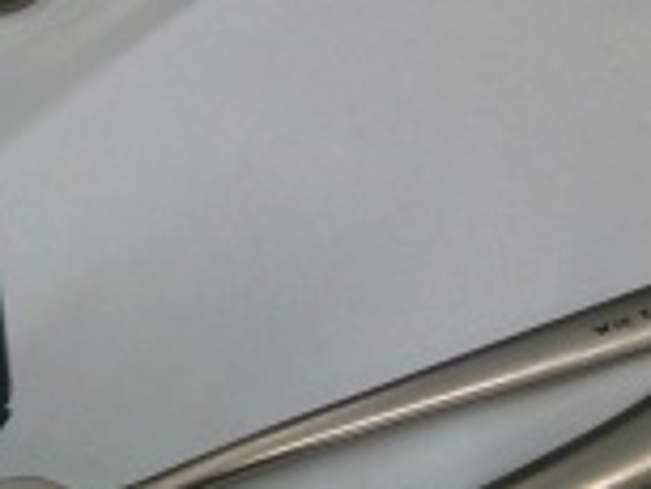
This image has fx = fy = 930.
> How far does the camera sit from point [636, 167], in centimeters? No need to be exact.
21 centimeters.
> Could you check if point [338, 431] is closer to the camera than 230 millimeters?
Yes.
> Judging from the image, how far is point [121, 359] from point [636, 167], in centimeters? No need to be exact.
12 centimeters.
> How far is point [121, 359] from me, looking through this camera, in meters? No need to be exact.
0.17 meters.
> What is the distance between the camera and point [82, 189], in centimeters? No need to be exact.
19 centimeters.
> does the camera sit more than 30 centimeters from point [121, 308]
No.
